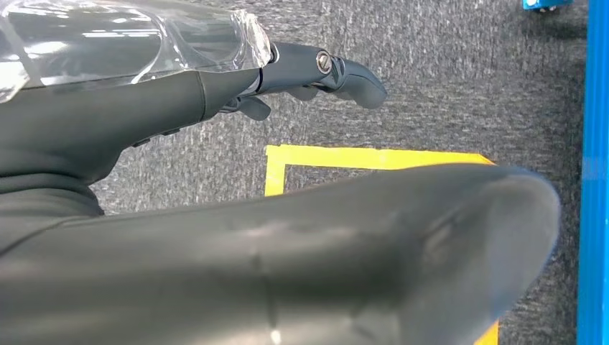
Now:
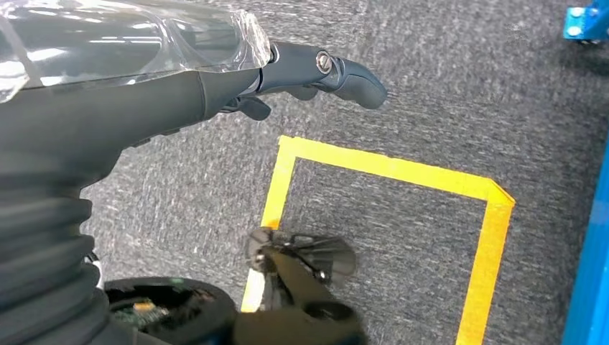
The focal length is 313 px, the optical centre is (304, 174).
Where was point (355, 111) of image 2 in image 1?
[337, 110]
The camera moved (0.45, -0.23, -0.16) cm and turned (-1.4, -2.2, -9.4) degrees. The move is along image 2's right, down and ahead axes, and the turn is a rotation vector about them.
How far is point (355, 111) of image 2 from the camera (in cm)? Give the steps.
In image 1: (337, 110)
Lens distortion: small
Corrected for the turn = (337, 110) rotated by (1.4, 2.2, 9.4) degrees = (360, 109)
Disparity in x = 360 - 355 = 5 px, too small to triangulate
Depth ≈ 33.3 cm
